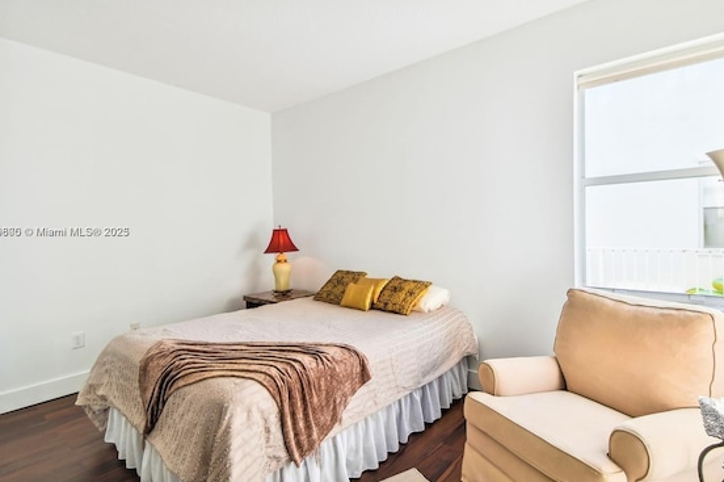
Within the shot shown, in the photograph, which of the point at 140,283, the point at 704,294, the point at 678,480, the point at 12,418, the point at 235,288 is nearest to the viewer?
the point at 678,480

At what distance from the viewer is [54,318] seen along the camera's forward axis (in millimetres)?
2911

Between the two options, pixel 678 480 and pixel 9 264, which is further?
pixel 9 264

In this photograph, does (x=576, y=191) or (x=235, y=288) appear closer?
(x=576, y=191)

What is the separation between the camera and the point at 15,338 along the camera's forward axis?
2.76 metres

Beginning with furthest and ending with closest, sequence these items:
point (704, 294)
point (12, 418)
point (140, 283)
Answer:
point (140, 283) > point (12, 418) > point (704, 294)

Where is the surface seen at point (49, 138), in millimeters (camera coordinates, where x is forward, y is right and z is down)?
(2852, -2292, -756)

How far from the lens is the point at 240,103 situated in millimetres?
3909

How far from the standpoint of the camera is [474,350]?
2678mm

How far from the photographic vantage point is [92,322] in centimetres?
308

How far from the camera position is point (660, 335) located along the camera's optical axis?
58.7 inches

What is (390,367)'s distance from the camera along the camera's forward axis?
2056mm

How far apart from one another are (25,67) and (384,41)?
2544 mm

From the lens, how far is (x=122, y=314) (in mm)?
3219

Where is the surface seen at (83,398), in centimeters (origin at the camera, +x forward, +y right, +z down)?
(219, -155, 87)

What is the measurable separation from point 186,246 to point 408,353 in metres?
2.47

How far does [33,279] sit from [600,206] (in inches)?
156

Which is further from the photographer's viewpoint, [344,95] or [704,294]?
[344,95]

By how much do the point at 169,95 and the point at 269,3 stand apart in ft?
5.72

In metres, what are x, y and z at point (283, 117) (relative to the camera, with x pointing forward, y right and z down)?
(4.12, -0.85, -1.36)

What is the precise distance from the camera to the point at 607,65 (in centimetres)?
216

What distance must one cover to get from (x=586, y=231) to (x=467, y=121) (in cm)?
113

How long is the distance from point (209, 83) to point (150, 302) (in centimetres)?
200
